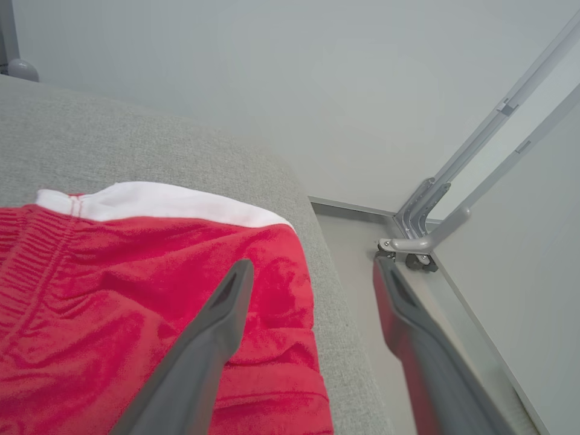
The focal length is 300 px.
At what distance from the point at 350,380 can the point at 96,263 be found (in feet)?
0.55

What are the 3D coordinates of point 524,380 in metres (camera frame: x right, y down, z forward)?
(0.528, 0.366, 0.602)

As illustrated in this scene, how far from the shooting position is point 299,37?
555 mm

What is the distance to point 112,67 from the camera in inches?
21.06

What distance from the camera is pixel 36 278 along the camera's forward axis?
121 mm

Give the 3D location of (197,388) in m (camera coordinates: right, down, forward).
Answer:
(-0.020, 0.037, 0.063)

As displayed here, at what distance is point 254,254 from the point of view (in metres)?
0.17

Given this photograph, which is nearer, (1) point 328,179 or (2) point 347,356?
(2) point 347,356

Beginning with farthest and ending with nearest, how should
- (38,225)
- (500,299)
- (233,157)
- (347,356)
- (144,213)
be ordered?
(500,299), (233,157), (347,356), (144,213), (38,225)

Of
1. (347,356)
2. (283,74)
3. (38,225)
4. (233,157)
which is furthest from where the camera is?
(283,74)

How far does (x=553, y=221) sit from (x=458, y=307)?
1.091 ft

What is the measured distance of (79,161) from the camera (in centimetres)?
22.3

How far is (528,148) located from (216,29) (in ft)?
2.29

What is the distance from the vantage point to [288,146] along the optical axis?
71.3cm

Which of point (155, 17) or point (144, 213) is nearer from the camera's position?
point (144, 213)

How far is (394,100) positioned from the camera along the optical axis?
2.232 feet

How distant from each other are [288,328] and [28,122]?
0.25m

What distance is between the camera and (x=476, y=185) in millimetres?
823

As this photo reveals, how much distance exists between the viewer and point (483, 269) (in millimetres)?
720

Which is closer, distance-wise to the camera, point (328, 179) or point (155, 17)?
point (155, 17)

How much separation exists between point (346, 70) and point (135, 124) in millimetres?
461

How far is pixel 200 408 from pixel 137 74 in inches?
24.33

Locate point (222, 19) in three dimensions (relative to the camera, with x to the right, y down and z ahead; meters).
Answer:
(-0.109, -0.322, 0.514)
